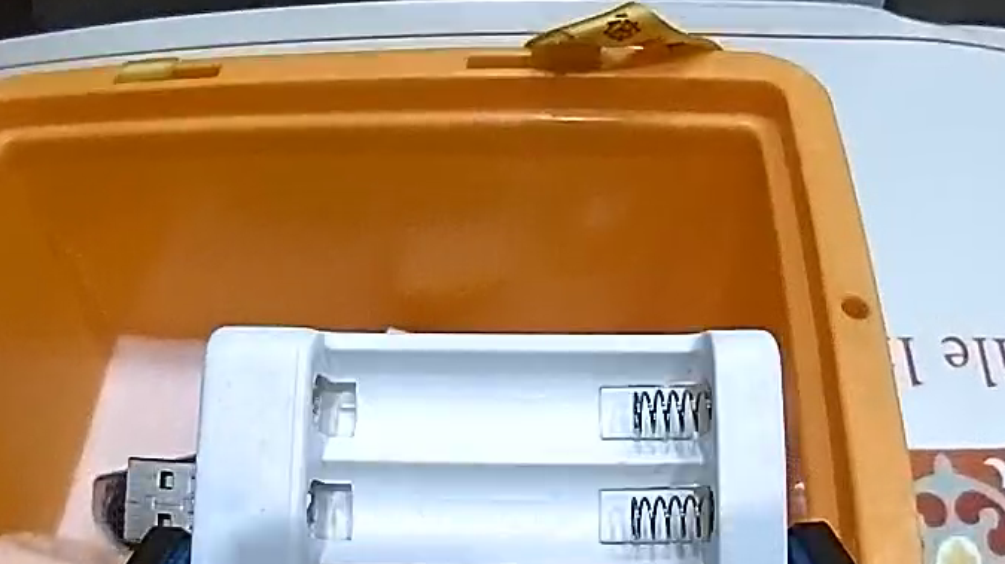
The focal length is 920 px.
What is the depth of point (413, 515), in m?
0.11
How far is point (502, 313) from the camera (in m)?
0.34
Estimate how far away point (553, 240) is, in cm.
31.2
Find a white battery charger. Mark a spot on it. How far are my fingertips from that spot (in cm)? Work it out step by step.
Where the fingertips would meet: pixel (494, 555), depth ≈ 12.9 cm
White battery charger: pixel (535, 515), depth ≈ 11.0 cm
Forward = object depth - fingertip depth = 11.0 - 12.9 = -1.9 cm
Right of the fingertips ≈ 0.5 cm
Down from the fingertips ≈ -1.1 cm
Distance = sqrt(forward^2 + right^2 + down^2) = sqrt((-1.9)^2 + 0.5^2 + (-1.1)^2) = 2.3 cm
